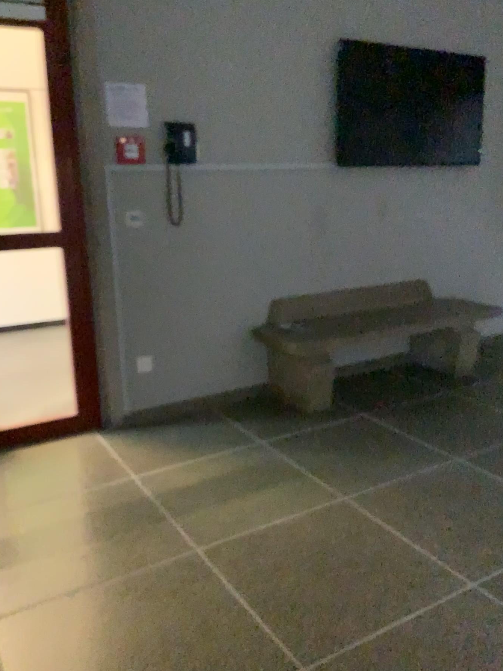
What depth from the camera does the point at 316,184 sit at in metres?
3.81

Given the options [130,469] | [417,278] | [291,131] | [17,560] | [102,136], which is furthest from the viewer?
[417,278]

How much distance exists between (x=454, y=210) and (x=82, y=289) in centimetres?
275

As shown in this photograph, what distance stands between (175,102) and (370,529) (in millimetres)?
2350

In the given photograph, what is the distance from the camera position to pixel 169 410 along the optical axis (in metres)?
3.56

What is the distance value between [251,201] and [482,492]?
203 cm

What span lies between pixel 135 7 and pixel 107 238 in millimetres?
1167

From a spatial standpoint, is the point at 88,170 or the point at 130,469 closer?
the point at 130,469

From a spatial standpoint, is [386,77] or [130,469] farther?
[386,77]

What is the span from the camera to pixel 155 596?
2.01 m

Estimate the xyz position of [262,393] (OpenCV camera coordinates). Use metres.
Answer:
(0.07, 0.37, 3.85)

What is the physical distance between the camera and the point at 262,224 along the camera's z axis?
3.68 meters

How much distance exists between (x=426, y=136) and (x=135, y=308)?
2291mm

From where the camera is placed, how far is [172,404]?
11.8 ft

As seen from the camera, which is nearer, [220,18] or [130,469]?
[130,469]

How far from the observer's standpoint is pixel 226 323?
369 centimetres

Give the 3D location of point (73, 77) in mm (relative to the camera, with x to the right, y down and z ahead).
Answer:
(-884, -1282, 3003)

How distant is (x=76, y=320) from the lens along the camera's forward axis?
10.7 ft

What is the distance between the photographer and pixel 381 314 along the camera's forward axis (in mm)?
3937

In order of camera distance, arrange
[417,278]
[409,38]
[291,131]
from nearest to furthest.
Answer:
[291,131], [409,38], [417,278]

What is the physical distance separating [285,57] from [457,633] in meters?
3.05

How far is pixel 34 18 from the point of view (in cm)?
284

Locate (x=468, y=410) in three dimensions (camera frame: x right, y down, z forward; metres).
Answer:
(1.26, 0.44, 3.53)
